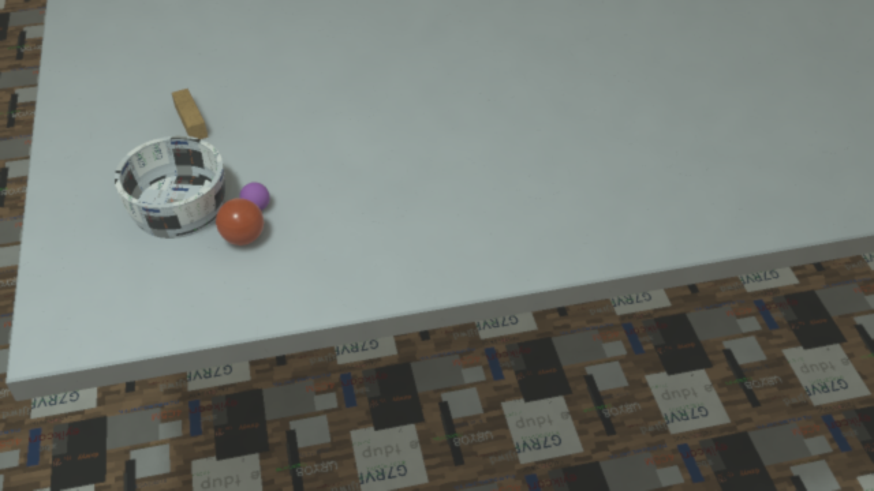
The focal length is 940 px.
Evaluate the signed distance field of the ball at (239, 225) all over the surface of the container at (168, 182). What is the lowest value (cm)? 1
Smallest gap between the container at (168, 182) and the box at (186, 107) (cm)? 5
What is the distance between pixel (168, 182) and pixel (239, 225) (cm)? 13
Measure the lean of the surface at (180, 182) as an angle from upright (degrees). 88
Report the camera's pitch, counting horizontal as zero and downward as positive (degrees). 47
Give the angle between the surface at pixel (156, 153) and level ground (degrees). 87
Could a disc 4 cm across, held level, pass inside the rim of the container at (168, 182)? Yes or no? Yes.
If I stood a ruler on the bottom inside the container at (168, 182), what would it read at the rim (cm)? 4
